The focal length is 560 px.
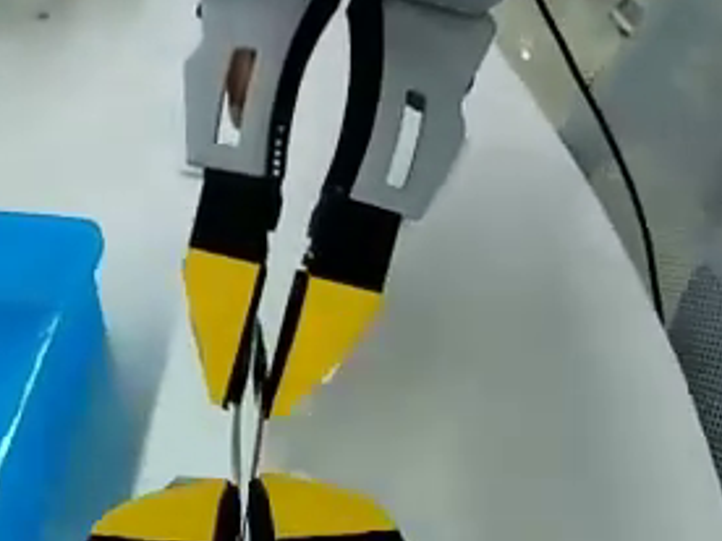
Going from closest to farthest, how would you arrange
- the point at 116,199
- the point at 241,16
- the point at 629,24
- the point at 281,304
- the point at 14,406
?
the point at 241,16, the point at 14,406, the point at 281,304, the point at 116,199, the point at 629,24

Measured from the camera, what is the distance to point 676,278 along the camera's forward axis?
1.017 feet

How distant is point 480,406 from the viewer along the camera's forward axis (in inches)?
8.51

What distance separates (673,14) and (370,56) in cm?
31.4

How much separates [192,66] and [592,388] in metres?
0.207

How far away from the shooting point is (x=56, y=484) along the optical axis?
15.7 cm

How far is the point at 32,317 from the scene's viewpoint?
0.202 meters

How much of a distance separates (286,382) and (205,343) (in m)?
0.025

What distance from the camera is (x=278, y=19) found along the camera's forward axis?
0.135m

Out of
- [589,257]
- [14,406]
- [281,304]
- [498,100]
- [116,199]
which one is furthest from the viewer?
[498,100]

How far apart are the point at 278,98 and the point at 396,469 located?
0.132m

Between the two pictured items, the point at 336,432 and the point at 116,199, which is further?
the point at 116,199

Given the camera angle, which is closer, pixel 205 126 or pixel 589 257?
pixel 205 126

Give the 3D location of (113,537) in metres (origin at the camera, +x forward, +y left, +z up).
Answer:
(0.077, 0.038, -0.045)

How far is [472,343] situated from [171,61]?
1.084 feet

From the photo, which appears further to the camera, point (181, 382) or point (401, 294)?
point (401, 294)

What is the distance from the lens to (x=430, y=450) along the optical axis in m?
0.198

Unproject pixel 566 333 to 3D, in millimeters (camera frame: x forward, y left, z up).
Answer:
(253, -100, -31)

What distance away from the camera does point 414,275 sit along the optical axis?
0.265 m

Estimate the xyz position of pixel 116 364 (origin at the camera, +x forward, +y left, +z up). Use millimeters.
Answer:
(200, 95, -39)

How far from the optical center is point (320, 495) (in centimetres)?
10.3

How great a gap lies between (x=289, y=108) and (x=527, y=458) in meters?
0.155

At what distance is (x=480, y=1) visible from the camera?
0.128m
